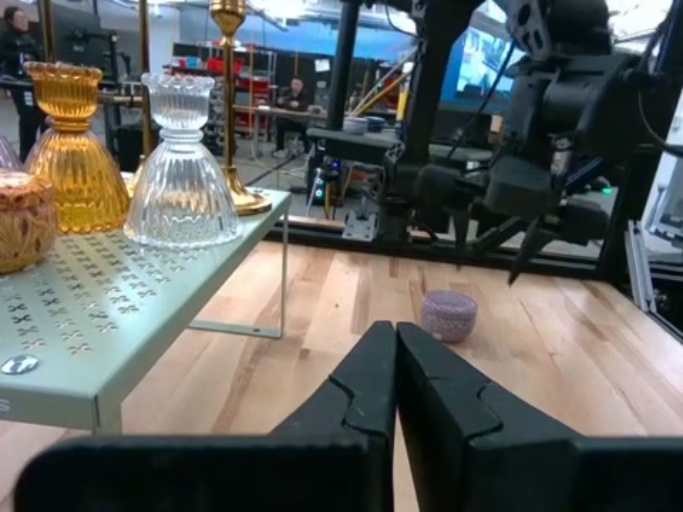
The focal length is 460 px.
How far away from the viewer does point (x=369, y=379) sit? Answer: around 7.5 cm
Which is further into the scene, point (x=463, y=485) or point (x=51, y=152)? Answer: point (x=51, y=152)
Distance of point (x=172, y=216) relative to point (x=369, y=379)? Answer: around 25.5 cm
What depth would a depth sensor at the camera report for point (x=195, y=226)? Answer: around 30.2 cm
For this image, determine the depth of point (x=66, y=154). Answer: around 30.7 cm
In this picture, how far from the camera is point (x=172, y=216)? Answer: around 29.9 cm
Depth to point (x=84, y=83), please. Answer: around 30.7 cm
